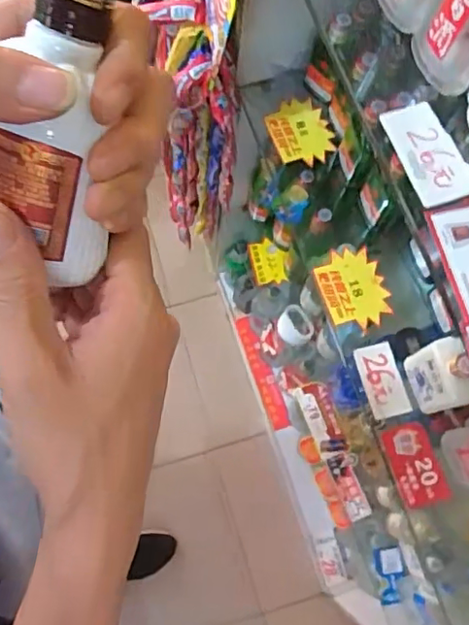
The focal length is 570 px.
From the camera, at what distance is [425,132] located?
0.47m

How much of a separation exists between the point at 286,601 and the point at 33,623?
1381 millimetres

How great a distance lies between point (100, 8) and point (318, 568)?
56.81 inches

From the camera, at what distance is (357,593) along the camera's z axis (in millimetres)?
1353

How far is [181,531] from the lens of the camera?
1.51 m

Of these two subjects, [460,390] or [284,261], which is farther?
[284,261]

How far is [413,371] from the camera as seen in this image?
68.6 centimetres

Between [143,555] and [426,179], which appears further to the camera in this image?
[143,555]

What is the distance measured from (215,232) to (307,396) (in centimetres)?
48.6

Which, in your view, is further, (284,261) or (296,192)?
(284,261)

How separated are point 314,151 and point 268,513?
1353 mm

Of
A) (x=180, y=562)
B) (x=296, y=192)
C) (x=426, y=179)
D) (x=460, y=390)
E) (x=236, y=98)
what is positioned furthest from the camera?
(x=180, y=562)

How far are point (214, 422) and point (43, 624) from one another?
4.295ft

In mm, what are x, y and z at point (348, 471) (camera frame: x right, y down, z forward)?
(207, 290, 1068)

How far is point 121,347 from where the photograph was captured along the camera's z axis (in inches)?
9.17

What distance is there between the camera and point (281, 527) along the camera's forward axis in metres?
1.82

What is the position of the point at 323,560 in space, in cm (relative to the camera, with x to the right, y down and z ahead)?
(21.2, 59.4, 139.7)

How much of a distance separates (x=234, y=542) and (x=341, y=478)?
1.850ft

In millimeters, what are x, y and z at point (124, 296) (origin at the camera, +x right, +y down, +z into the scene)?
(-47, -7, 242)

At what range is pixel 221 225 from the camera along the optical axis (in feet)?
4.31

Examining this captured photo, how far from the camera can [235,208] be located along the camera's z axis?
1.23 meters

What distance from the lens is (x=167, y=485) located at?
151.9cm

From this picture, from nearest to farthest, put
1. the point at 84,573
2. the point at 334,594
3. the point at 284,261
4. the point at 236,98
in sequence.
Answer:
1. the point at 84,573
2. the point at 236,98
3. the point at 284,261
4. the point at 334,594
